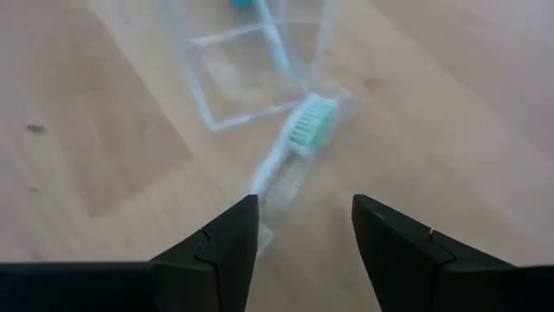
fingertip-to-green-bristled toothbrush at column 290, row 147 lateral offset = Left: 5 mm.
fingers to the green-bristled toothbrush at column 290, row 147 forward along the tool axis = 32 mm.
